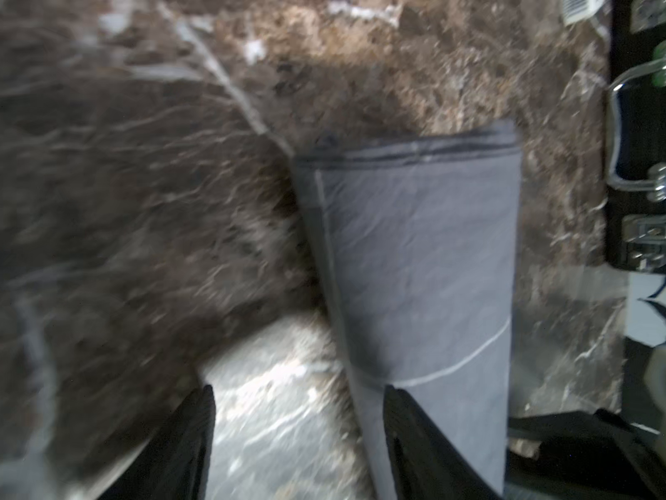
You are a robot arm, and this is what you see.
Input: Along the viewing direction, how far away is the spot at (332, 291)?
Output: Approximately 0.112m.
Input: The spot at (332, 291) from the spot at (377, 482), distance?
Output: Approximately 0.105m.
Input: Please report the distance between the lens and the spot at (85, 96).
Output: Approximately 0.070m.
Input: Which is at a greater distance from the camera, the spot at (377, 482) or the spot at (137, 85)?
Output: The spot at (377, 482).
